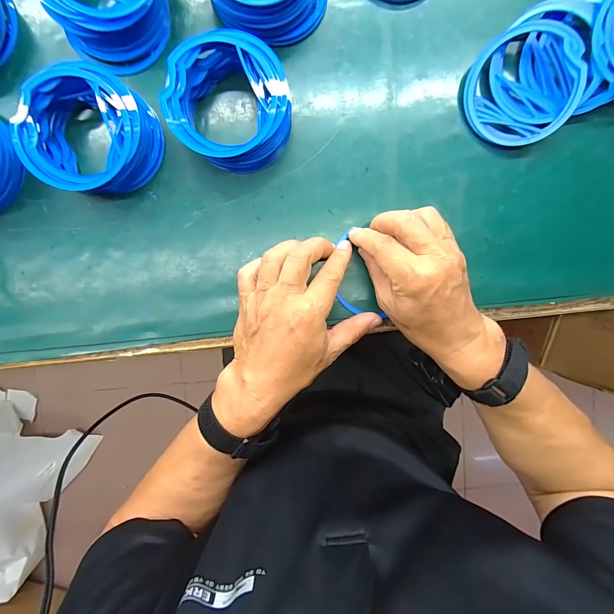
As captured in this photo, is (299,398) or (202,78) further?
(299,398)

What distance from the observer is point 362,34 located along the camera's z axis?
283mm

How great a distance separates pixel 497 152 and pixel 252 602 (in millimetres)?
404

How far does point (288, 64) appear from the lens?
11.23 inches

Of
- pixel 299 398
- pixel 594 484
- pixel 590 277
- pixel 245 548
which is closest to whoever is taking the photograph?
pixel 245 548

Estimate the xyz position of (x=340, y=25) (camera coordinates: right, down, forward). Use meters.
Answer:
(0.031, -0.259, 0.283)

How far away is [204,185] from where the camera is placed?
29.2cm

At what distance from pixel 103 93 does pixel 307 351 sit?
0.272 metres

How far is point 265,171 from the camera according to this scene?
0.294 metres

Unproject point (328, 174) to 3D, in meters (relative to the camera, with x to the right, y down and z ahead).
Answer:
(0.020, -0.127, 0.295)

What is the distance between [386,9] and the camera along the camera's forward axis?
0.936 feet

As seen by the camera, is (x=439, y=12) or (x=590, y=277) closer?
(x=439, y=12)

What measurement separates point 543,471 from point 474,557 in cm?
12.8

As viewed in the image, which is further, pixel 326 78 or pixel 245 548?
pixel 326 78

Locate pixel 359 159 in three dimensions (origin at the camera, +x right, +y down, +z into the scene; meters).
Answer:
(0.050, -0.142, 0.294)

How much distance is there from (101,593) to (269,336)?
21.4 cm

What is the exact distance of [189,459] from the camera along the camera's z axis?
28.2cm

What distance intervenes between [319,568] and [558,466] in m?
0.226

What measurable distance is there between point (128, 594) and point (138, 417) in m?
1.097

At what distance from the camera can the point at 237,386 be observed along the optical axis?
0.881 feet

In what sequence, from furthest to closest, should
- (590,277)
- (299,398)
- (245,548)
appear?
1. (299,398)
2. (590,277)
3. (245,548)

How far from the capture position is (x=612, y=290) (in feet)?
1.036

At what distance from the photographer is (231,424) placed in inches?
10.42
